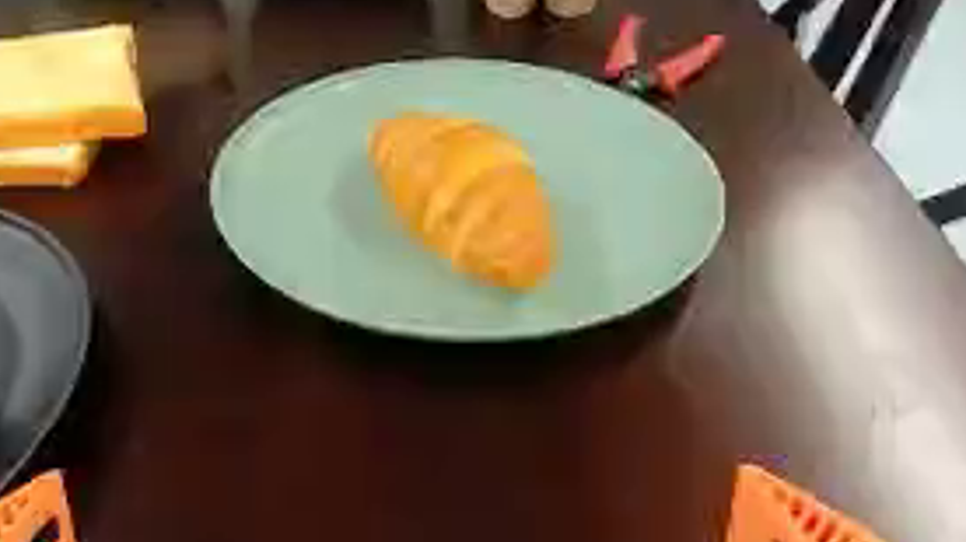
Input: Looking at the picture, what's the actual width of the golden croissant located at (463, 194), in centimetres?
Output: 6
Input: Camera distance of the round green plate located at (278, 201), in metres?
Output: 0.43
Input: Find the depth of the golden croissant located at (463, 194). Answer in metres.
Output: 0.38
